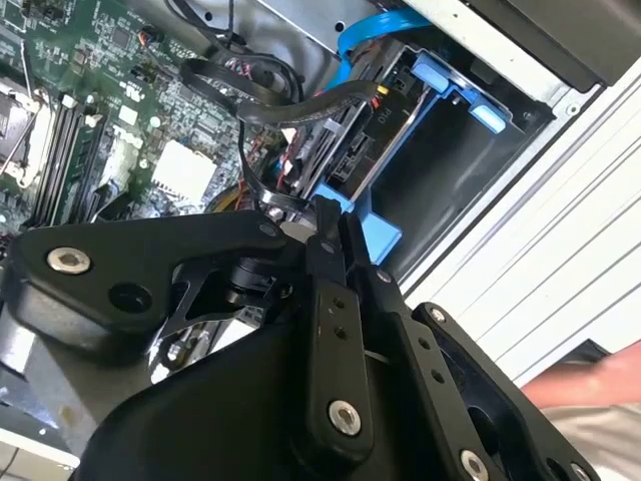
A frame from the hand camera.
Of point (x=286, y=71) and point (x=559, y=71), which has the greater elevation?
point (x=559, y=71)
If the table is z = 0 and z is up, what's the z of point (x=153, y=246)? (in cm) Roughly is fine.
roughly 26 cm
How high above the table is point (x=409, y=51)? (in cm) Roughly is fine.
roughly 14 cm
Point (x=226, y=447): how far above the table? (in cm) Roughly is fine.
roughly 29 cm
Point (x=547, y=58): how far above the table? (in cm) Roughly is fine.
roughly 16 cm
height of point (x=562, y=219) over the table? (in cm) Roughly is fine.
roughly 0 cm
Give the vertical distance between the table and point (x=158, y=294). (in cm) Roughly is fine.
roughly 27 cm
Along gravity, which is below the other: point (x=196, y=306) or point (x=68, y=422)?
point (x=196, y=306)
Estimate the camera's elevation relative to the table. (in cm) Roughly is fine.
roughly 33 cm
